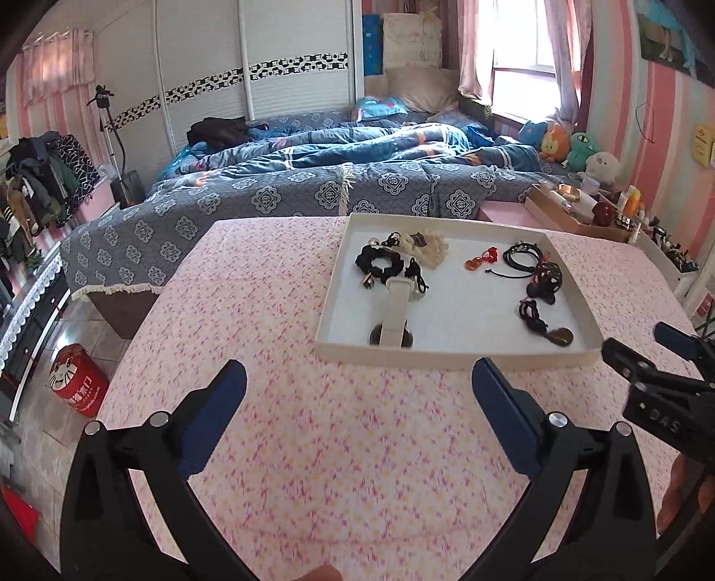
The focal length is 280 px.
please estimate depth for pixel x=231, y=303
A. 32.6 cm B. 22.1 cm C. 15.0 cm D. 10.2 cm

A

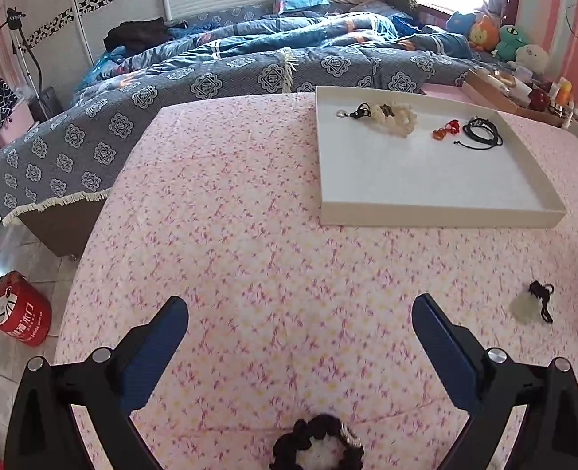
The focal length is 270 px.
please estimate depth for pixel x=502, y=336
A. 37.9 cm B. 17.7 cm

B

